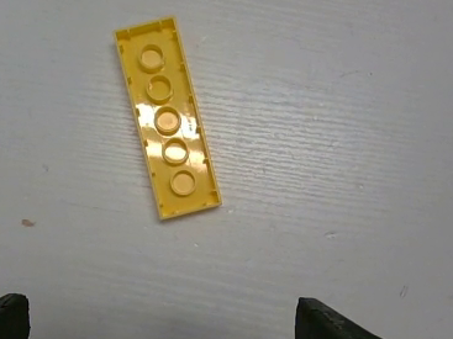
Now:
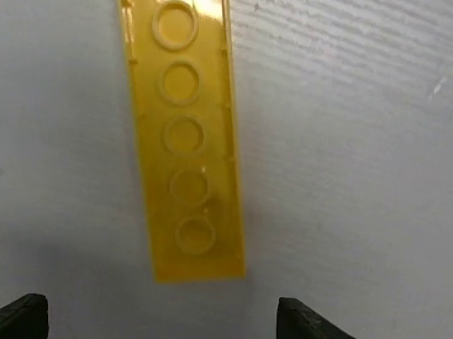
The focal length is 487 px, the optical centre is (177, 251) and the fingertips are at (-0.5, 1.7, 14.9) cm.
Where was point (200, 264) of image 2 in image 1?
[190, 201]
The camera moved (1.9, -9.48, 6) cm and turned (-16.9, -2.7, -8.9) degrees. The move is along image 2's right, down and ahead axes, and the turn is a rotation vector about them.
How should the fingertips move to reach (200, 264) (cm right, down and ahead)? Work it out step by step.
In image 1: (190, 201)
Lens distortion: small
Without the rotation = (190, 201) rotated by (16.9, 2.7, 8.9) degrees = (235, 52)
Shift in y = 52 - 264 = -212 px
Pixels from centre = 52 - 251 = -199 px
Depth = (focal length · move down - pixels from centre · move ahead) / shift = (487 · (-9.48) - (-199) · 6) / (-212) = (-4616.76 - (-1194)) / (-212) = -3422.76 / (-212) = 16.1 cm
Right of the camera = (x - centre x) · depth / focal length = (200 - 177) · 16.1 / 487 = 0.8 cm
Down from the camera = (y - centre y) · depth / focal length = (264 - 251) · 16.1 / 487 = 0.4 cm
Offset = (right, down, depth) - fingertips = (0.8, 0.4, 16.1) - (-0.5, 1.7, 14.9) = (1.3, -1.3, 1.2) cm
Between the fingers? no
